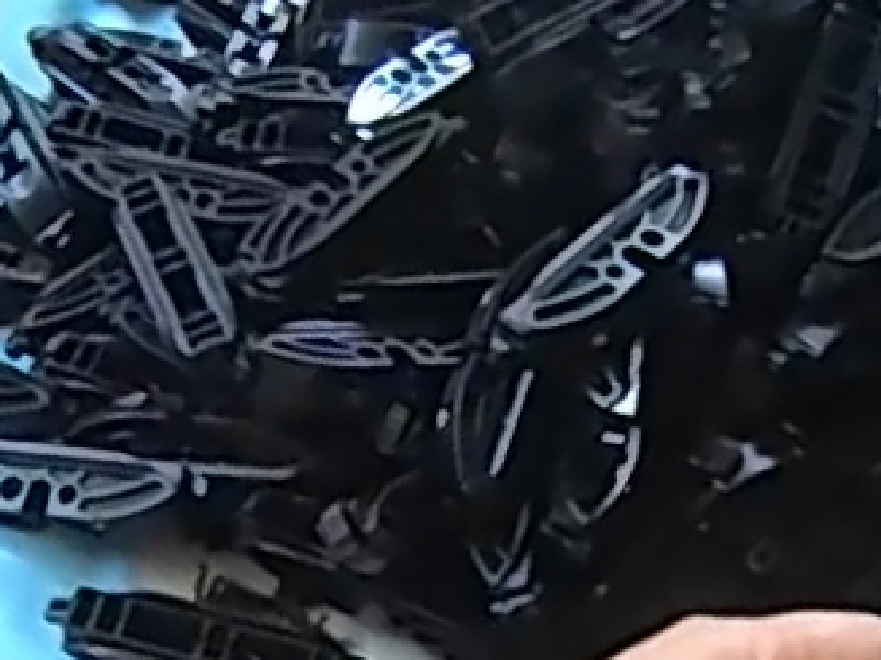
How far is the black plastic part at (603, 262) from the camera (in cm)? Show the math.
Opposite edges: (517, 336), (705, 175)
True size ≈ 6.1 cm
Size in pixels = √((705 - 517)² + (336 - 175)²) = 248 px
Focal length ≈ 1560 px
Depth = focal length × true size / size in pixels = 1560 × 6.1 / 248 = 38.4 cm
